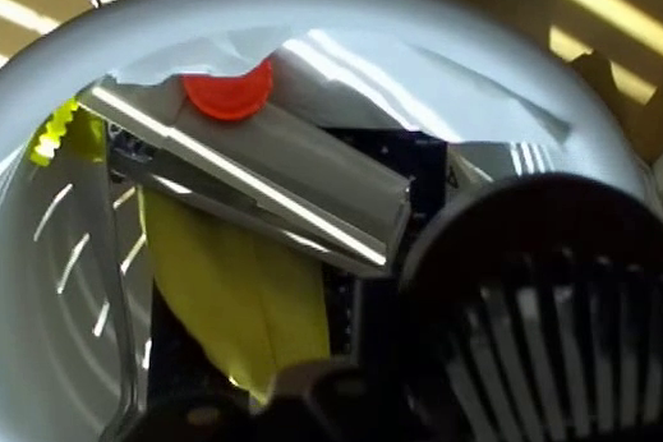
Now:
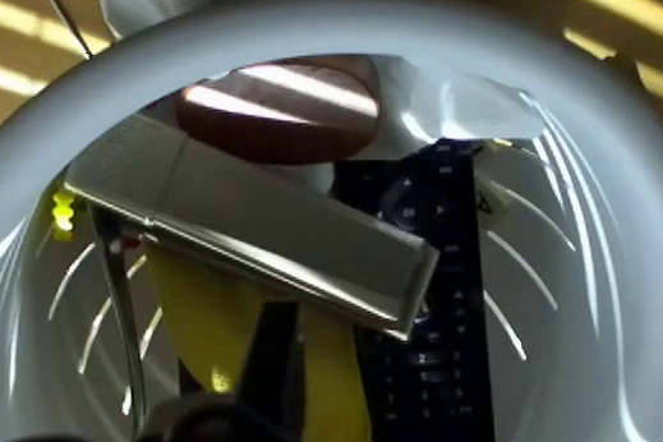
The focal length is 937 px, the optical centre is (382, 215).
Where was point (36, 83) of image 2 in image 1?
[44, 21]
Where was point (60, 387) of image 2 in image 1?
[39, 304]
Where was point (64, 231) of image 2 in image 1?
[56, 161]
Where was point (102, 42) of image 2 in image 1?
out of view
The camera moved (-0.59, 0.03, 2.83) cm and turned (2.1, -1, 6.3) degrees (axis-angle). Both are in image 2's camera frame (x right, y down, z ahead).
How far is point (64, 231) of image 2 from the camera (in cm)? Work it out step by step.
In image 1: (56, 161)
Lens distortion: small
Corrected for the turn = (56, 161) rotated by (-2.1, 1, -6.3) degrees = (72, 230)
Shift in x = 72 - 64 = 8 px, too small to triangulate
Estimated depth ~ 34.9 cm
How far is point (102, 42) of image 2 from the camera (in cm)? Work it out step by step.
In image 1: out of view, so can't triangulate
Estimated depth ~ 39.9 cm
